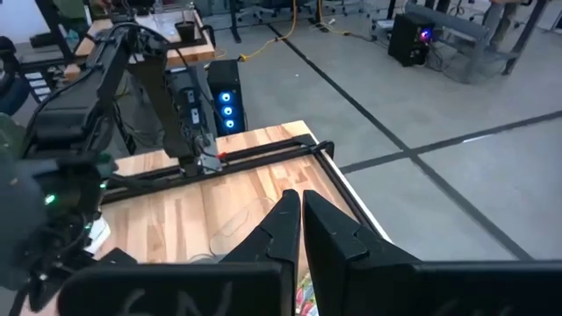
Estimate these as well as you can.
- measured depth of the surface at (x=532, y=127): 241.7 centimetres
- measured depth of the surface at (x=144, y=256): 63.7 centimetres
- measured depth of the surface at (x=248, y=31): 478.6 centimetres
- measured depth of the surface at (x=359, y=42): 418.4 centimetres
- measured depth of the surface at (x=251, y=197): 76.8 centimetres
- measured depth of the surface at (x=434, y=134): 239.4 centimetres
